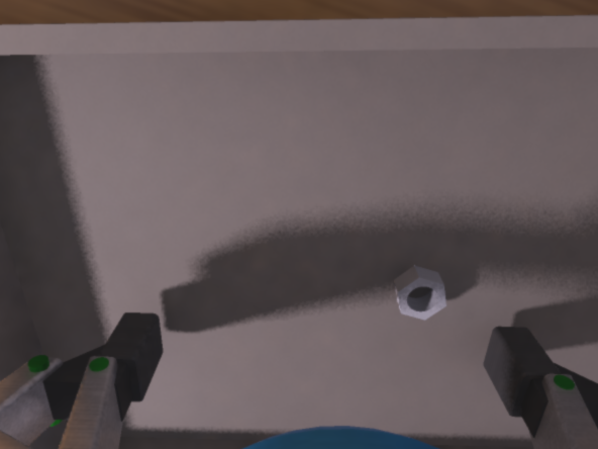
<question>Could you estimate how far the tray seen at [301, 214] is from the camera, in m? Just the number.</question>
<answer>0.122</answer>
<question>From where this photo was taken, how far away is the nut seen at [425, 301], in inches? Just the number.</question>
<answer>5.1</answer>
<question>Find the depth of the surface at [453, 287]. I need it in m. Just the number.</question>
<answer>0.131</answer>
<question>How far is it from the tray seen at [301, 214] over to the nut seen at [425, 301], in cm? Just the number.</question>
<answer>4.5</answer>
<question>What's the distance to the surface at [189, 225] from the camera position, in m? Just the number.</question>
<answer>0.124</answer>
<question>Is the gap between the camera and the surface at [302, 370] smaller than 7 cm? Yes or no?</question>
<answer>No</answer>
